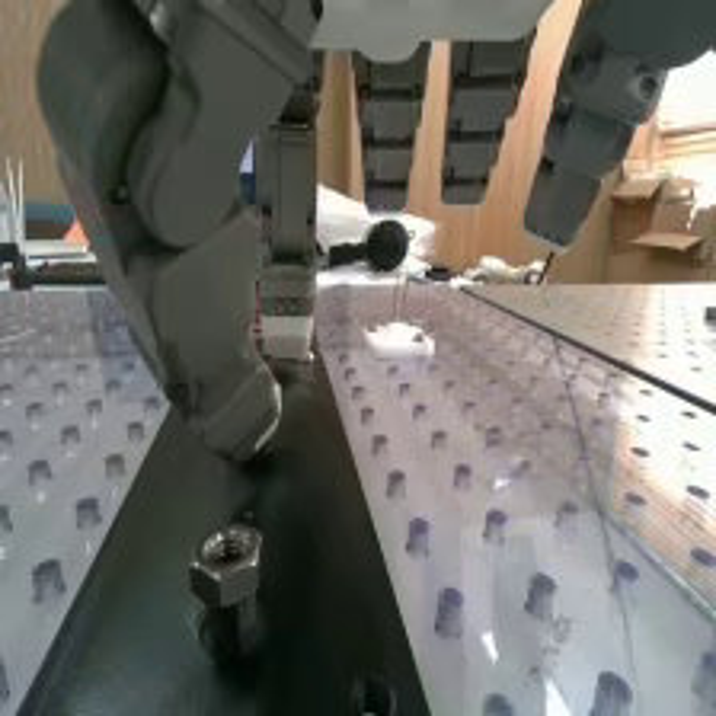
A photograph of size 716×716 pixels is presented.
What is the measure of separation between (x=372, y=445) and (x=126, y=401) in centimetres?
12.1

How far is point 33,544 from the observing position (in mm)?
120

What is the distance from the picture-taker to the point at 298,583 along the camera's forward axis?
10.0 cm

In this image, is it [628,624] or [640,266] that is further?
[640,266]

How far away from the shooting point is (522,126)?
2758 millimetres

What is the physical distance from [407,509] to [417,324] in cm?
21.9

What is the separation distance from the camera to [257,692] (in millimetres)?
78

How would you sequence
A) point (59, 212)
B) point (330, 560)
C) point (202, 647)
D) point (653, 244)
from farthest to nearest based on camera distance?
point (653, 244)
point (59, 212)
point (330, 560)
point (202, 647)

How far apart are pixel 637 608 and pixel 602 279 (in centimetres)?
342.7

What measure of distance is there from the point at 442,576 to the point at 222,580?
0.193ft

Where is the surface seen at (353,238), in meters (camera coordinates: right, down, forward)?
(-0.025, -0.241, 1.182)

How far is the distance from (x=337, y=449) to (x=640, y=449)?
12.3cm

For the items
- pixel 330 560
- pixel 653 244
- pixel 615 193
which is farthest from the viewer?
pixel 615 193

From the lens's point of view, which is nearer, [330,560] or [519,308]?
[330,560]

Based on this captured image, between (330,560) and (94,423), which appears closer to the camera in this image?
(330,560)

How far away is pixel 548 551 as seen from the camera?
0.123 meters

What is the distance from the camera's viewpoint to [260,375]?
0.130m

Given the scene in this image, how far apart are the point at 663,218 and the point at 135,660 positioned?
3.358 metres

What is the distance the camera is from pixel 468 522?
0.437ft

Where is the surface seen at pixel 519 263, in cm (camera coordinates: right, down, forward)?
(104.5, -46.7, 291.5)

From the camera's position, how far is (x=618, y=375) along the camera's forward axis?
0.251 m

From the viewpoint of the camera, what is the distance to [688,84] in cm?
283.8

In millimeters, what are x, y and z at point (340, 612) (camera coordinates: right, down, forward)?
(-5, 41, 93)
